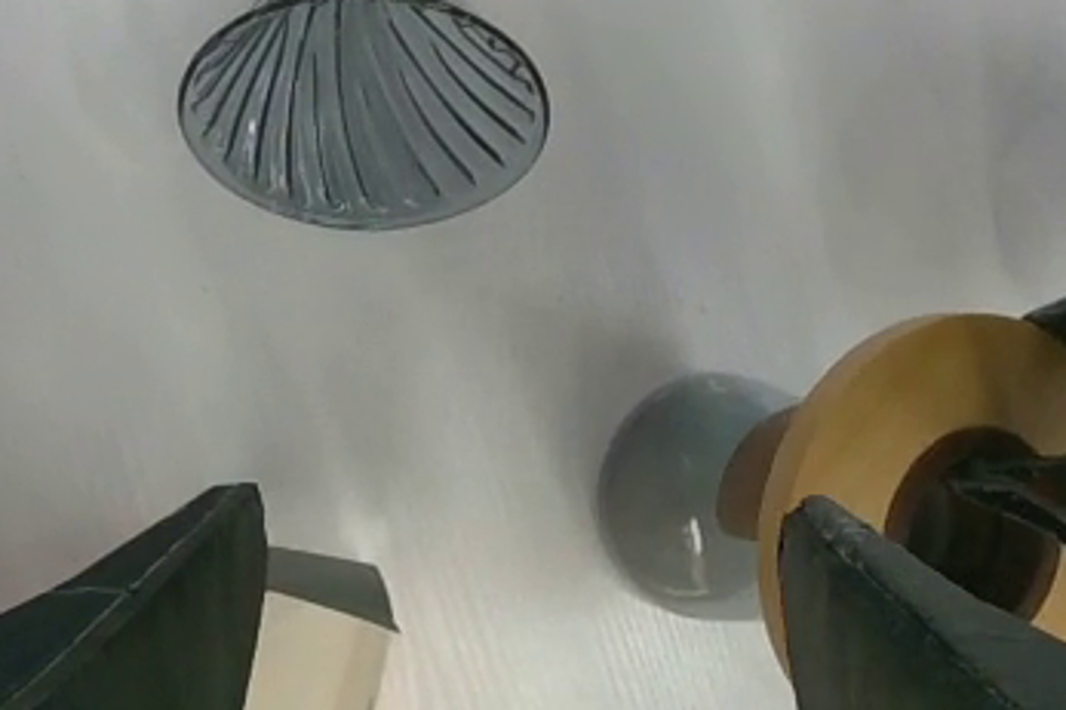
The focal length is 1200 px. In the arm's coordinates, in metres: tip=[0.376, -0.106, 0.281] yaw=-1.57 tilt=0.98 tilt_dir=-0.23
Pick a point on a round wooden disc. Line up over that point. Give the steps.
Round wooden disc: pixel (932, 379)
Spot straight below the gripper: (271, 487)
Offset right in the picture: about 0.153 m
Offset up in the picture: about 0.029 m
Picture right, in the arm's axes = (cos(yaw), sin(yaw)) = (cos(-1.57), sin(-1.57)) = (0.001, -1.000)
Picture up, in the arm's axes = (-sin(yaw), cos(yaw)) = (1.000, 0.001)
Move = offset right * picture right + offset up * picture up = 0.153 * (0.001, -1.000) + 0.029 * (1.000, 0.001) = (0.029, -0.153) m
Target = tip + move = (0.376, -0.106) + (0.029, -0.153) = (0.405, -0.259) m
Length of the move = sqrt(0.029^2 + (-0.153)^2) = 0.156 m
Lined up before the move (within 0.02 m)? 0.156 >= 0.02, so no
